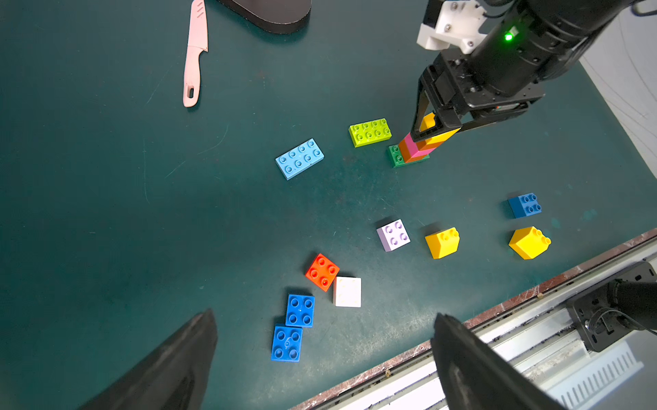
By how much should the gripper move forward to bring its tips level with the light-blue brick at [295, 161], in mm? 246 millimetres
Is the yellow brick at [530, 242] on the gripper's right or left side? right
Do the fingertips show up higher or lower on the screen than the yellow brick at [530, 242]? lower
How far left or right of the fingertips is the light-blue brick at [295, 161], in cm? 4.1 centimetres left
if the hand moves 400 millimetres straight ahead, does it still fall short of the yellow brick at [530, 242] no
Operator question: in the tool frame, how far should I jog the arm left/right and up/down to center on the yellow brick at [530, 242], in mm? 298 millimetres right; 115 millimetres down
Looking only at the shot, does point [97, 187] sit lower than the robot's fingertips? no
